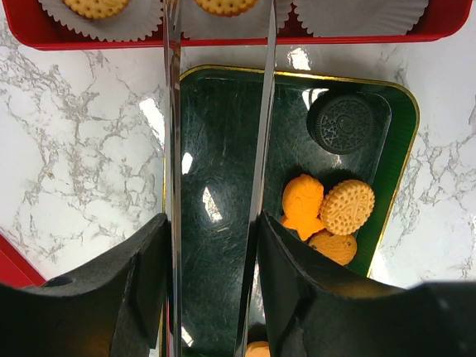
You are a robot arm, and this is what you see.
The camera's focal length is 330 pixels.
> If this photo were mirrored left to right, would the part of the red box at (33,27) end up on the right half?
yes
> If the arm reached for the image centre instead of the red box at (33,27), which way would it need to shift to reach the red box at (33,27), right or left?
left
